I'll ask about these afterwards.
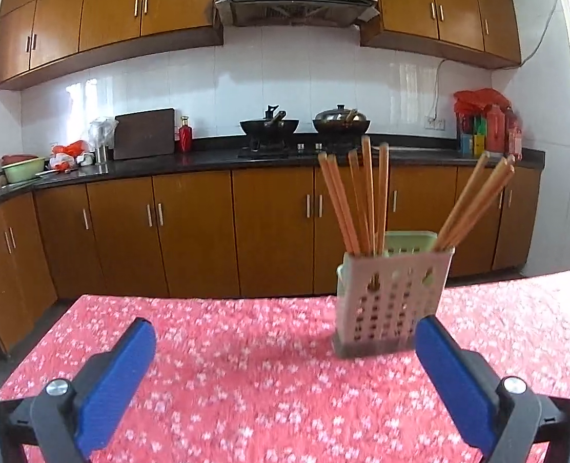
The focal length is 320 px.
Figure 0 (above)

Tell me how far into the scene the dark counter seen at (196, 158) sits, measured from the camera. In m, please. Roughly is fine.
1.5 m.
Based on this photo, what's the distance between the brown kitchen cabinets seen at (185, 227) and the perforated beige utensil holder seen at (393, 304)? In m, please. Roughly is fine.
1.3 m.
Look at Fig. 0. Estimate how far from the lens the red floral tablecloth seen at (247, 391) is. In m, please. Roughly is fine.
0.3 m.
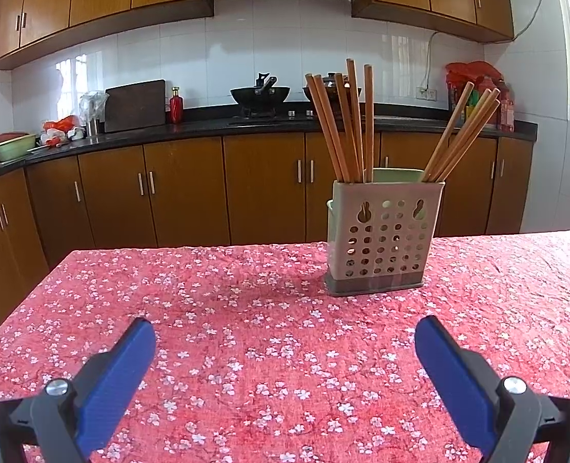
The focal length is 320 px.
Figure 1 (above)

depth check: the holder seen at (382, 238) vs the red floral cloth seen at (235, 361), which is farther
The holder.
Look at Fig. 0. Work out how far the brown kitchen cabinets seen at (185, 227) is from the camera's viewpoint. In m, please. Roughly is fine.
1.5 m.
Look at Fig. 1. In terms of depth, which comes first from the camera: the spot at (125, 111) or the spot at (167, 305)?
The spot at (167, 305).
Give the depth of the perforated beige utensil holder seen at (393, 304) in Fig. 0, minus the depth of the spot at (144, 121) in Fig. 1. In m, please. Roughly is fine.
-1.4 m.
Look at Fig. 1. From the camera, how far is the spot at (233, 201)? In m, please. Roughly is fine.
1.5 m.
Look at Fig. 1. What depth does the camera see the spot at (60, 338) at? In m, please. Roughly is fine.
0.3 m.
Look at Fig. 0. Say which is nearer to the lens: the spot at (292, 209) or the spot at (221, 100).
The spot at (292, 209).
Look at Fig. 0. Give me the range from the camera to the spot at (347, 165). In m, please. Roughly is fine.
1.5 m.
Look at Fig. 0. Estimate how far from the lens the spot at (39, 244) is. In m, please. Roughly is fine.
1.4 m.
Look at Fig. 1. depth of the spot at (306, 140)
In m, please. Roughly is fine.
1.4 m.
